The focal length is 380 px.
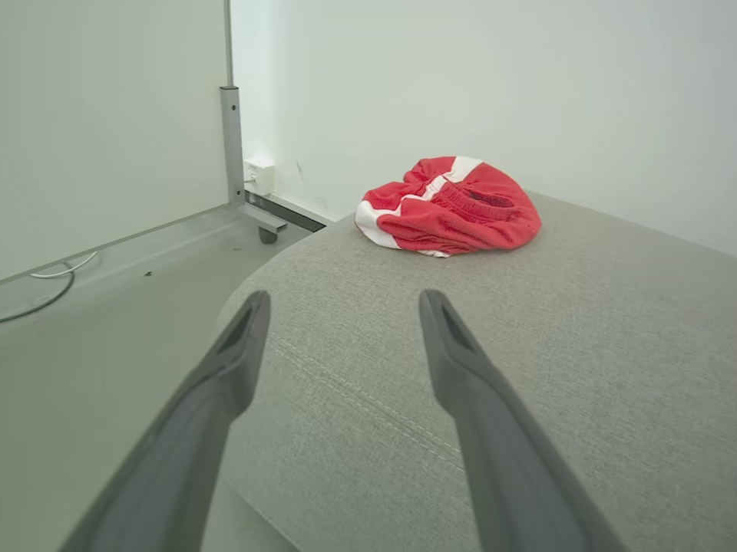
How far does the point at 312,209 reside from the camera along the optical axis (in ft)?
3.48

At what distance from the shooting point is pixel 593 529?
0.05 metres

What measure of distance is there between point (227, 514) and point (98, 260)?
27.30 inches

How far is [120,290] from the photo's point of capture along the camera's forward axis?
767 mm

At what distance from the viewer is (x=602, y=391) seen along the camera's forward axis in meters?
0.26

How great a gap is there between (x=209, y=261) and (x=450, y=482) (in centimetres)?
83.3

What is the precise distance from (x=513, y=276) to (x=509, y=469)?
308 mm

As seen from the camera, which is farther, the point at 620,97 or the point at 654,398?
the point at 620,97

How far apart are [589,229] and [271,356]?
0.39m

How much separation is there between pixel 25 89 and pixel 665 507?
930mm

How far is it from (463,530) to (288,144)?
0.99 meters

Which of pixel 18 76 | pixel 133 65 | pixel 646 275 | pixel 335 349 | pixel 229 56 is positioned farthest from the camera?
pixel 229 56

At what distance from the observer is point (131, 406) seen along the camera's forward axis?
53.0 cm

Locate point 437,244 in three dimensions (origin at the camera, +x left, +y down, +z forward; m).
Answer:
(-0.066, -0.030, 0.361)

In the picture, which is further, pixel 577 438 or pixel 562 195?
pixel 562 195

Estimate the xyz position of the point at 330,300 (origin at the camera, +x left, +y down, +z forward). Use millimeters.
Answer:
(33, 21, 321)

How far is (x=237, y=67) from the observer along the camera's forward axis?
1.00 meters

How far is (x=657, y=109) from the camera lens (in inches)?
24.09

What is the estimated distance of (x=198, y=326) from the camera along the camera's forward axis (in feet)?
2.31

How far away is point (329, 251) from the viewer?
38.3 centimetres

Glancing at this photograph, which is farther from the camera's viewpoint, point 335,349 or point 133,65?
point 133,65

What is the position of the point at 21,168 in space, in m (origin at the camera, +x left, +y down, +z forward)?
(0.606, -0.191, 0.594)

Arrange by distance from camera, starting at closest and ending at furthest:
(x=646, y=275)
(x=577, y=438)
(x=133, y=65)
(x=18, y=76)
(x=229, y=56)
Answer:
1. (x=577, y=438)
2. (x=646, y=275)
3. (x=18, y=76)
4. (x=133, y=65)
5. (x=229, y=56)
